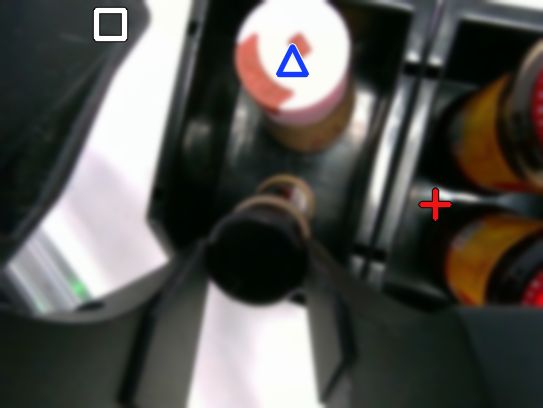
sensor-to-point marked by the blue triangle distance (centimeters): 13.4
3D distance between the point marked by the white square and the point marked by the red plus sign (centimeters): 21.4
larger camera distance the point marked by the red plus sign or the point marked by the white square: point marked by the red plus sign
